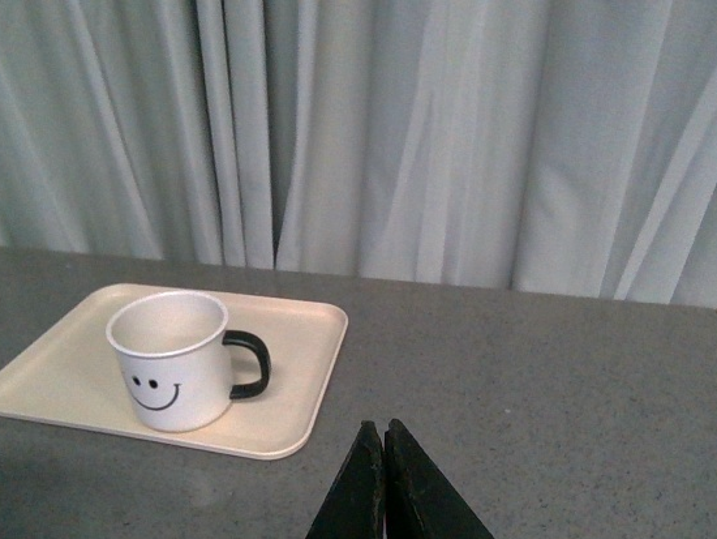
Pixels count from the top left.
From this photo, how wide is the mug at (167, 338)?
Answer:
Somewhere near 0.100 m.
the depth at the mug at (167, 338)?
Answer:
0.463 m from the camera.
